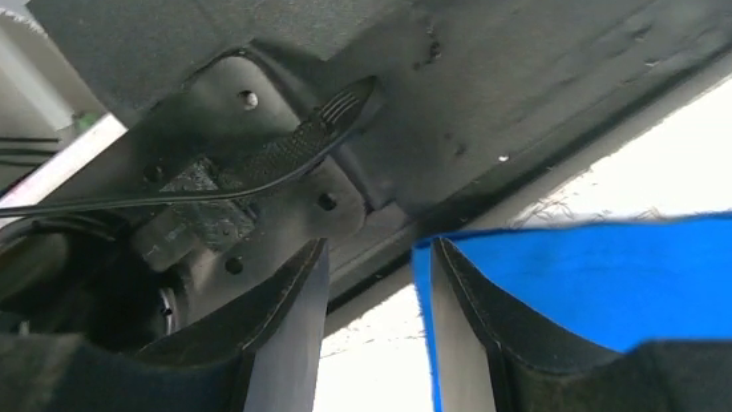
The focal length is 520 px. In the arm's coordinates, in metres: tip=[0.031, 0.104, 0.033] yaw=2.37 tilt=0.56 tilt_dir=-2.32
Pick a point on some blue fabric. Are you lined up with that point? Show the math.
Blue fabric: at (715, 277)
Going straight down, the gripper lands at: (380, 211)
Error right in the picture ≈ 0.114 m
Error up in the picture ≈ -0.021 m
Picture right, in the arm's axes = (cos(yaw), sin(yaw)) = (cos(2.37), sin(2.37)) = (-0.717, 0.697)
Picture up, in the arm's axes = (-sin(yaw), cos(yaw)) = (-0.697, -0.717)
Move = error right × picture right + error up × picture up = 0.114 × (-0.717, 0.697) + (-0.021) × (-0.697, -0.717) = (-0.067, 0.095) m
Goal = tip + move = (0.031, 0.104) + (-0.067, 0.095) = (-0.036, 0.199) m
Distance to move = √((-0.067)² + 0.095²) = 0.116 m
Lined up (within 0.02 m)? 0.116 ≥ 0.02, so no
